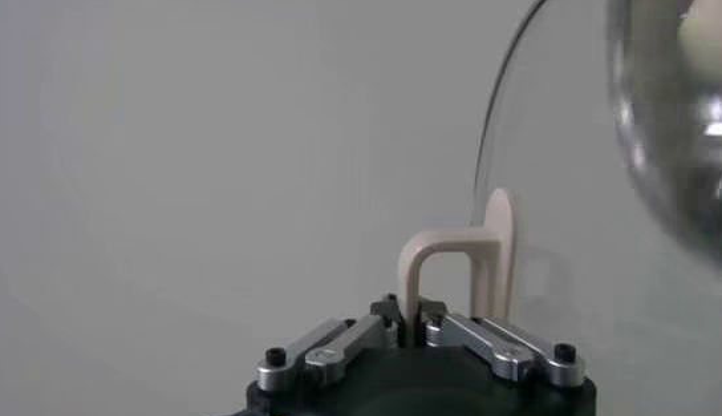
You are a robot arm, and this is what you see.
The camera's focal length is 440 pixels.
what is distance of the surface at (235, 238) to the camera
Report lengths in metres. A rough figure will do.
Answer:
0.62
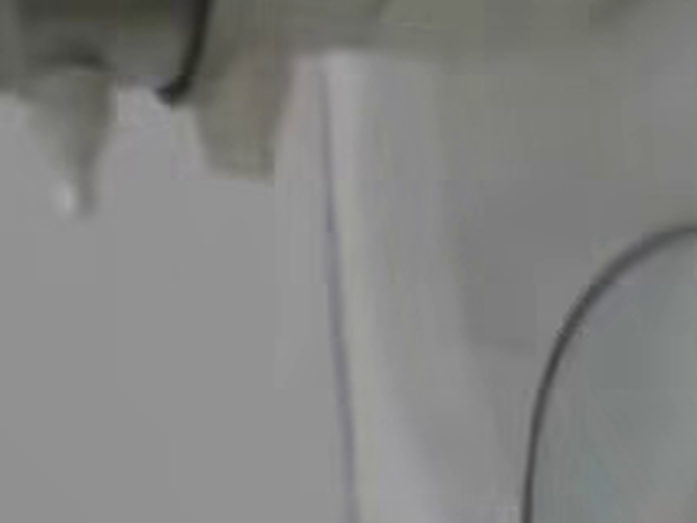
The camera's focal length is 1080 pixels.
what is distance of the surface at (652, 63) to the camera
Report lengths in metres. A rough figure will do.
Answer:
0.37
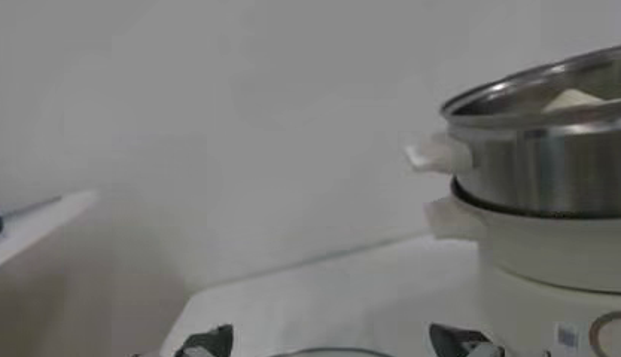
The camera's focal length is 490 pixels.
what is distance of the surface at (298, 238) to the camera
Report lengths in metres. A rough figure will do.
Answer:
0.77
